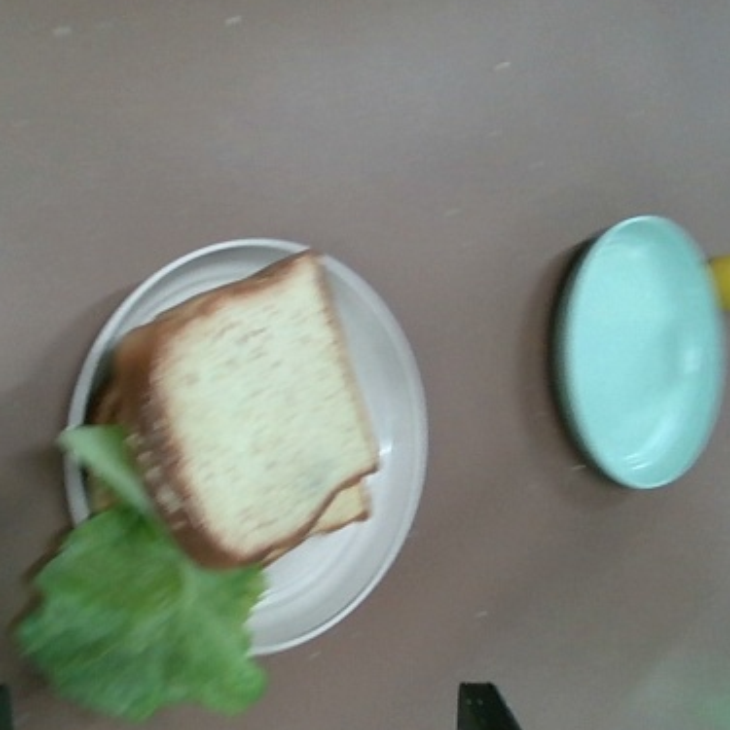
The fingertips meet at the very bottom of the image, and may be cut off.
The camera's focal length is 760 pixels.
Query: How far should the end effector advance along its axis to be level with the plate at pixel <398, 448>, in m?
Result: 0.260 meters
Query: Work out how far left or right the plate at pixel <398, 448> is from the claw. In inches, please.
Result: 2.9 inches right
